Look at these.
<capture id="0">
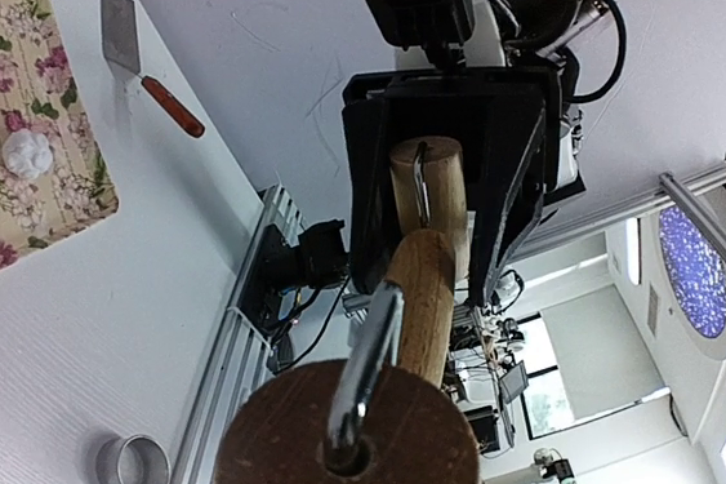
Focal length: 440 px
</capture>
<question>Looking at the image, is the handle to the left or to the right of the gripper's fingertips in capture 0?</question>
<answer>Left</answer>
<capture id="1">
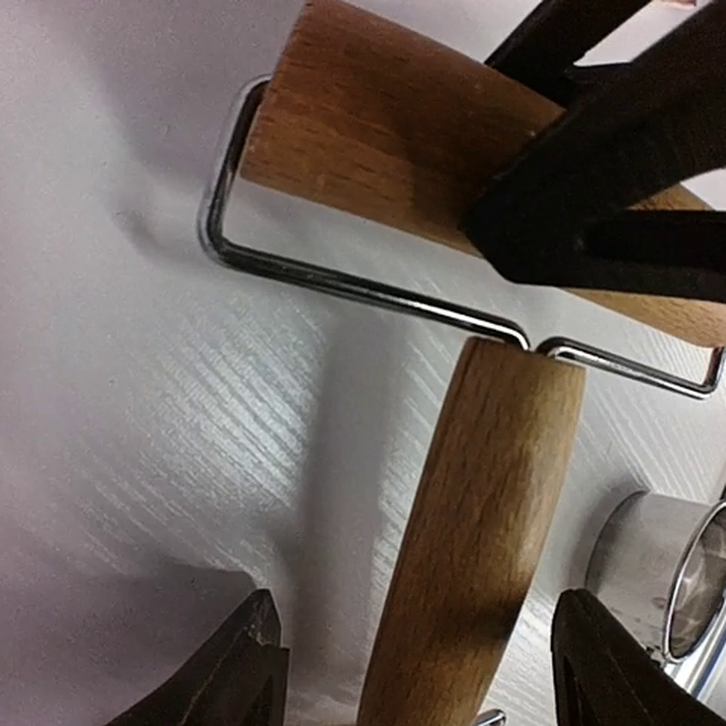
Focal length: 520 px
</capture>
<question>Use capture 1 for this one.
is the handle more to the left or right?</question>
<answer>Right</answer>
